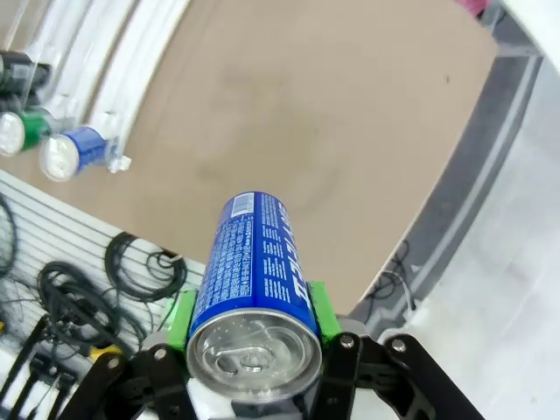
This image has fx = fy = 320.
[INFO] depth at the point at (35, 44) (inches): 12.7
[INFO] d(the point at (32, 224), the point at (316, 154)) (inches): 25.1
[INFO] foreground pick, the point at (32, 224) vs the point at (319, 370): point at (319, 370)
